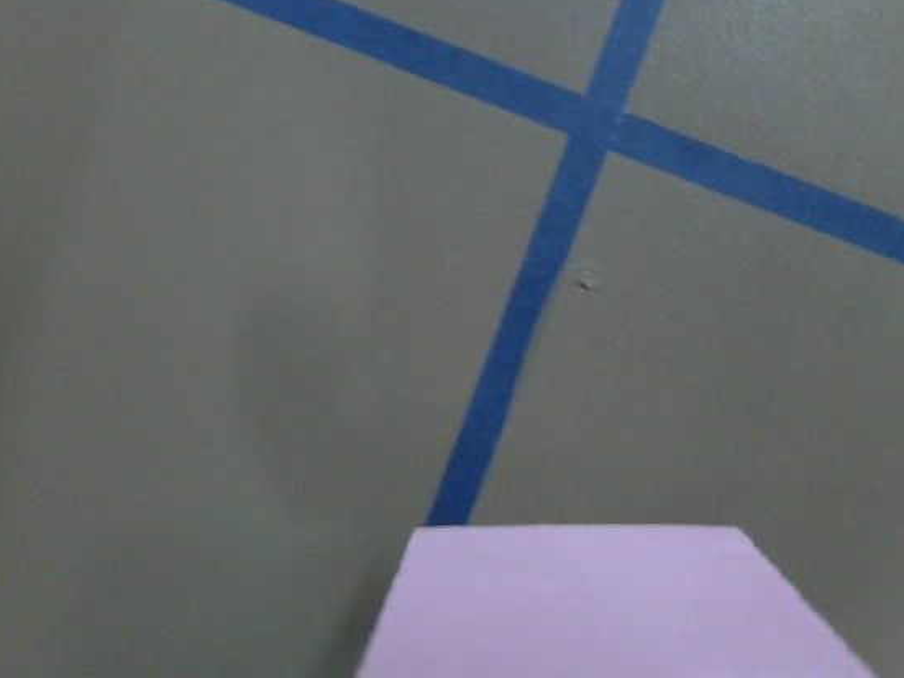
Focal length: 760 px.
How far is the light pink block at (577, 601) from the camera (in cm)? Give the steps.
Physical size ≈ 7.4 cm
Opposite edges: (388, 601), (803, 601)
Size in the image = 803 − 388 = 415 px
Distance = focal length × physical size / size in the image = 760 × 7.4 / 415 = 13.6 cm
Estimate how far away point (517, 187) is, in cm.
18.6
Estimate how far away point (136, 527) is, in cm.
18.6
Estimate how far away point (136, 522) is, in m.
0.186
